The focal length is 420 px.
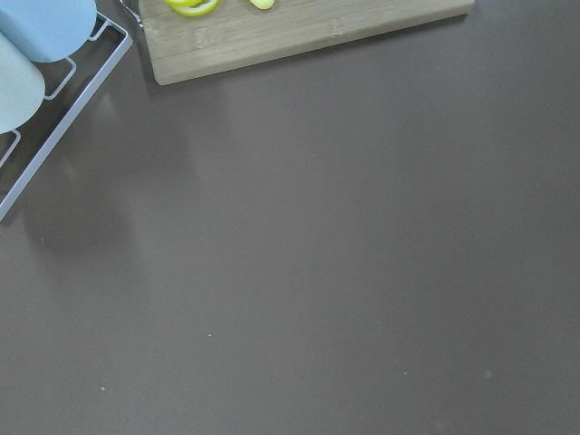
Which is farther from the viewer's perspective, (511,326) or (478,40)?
(478,40)

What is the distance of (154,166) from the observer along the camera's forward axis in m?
0.41

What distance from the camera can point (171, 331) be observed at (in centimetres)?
39.9

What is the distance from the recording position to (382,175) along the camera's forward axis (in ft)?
1.37

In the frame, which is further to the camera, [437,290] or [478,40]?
[478,40]

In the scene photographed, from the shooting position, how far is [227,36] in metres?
0.41

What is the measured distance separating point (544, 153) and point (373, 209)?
183mm

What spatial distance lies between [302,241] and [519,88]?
0.27 metres

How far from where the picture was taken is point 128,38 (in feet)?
1.38

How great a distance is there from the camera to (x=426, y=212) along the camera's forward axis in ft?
1.36

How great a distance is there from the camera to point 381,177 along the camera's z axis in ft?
1.37

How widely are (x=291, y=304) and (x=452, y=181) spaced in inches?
7.88

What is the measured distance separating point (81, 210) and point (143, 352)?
0.15 metres

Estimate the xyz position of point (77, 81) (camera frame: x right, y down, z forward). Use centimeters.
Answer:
(-21.2, -13.8, 41.9)

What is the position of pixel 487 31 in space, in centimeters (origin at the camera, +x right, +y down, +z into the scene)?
(20.4, -19.6, 43.6)

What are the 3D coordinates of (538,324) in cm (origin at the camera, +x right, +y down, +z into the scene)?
(23.9, 10.1, 40.5)

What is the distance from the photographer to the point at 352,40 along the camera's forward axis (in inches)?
17.01

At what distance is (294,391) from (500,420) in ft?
0.64

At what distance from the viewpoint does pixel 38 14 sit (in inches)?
12.01

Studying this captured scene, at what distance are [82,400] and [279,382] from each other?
0.601 feet
